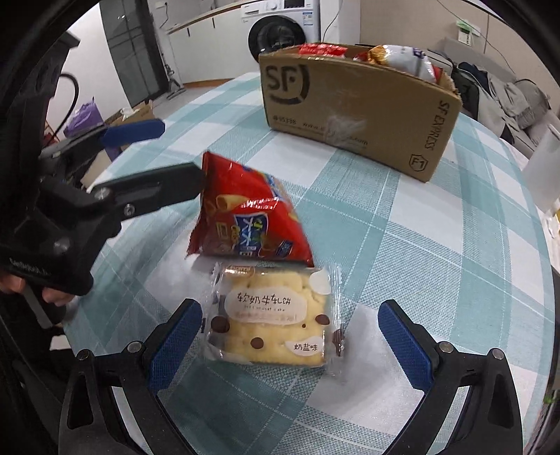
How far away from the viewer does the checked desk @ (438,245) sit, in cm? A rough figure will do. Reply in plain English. It's 17 cm away.
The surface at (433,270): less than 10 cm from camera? No
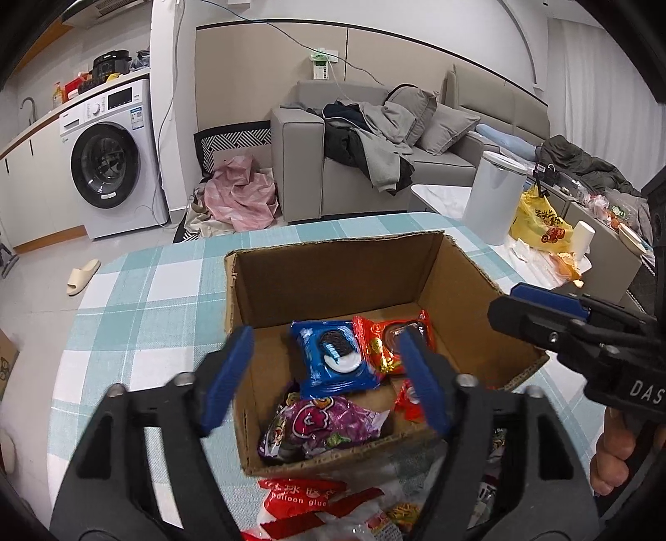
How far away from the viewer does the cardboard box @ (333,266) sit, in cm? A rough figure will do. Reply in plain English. It's 28 cm away.
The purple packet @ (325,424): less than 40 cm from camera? Yes
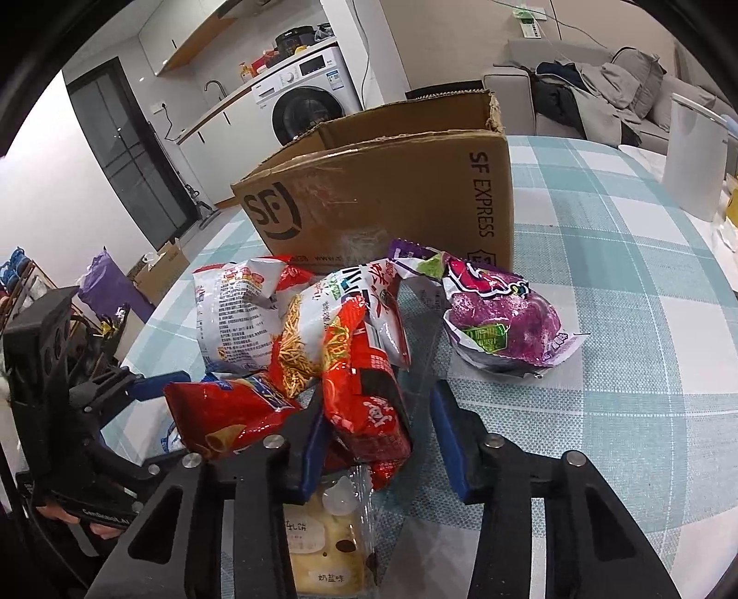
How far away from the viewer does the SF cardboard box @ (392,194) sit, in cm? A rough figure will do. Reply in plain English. It's 17 cm away.
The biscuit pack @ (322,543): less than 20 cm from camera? Yes
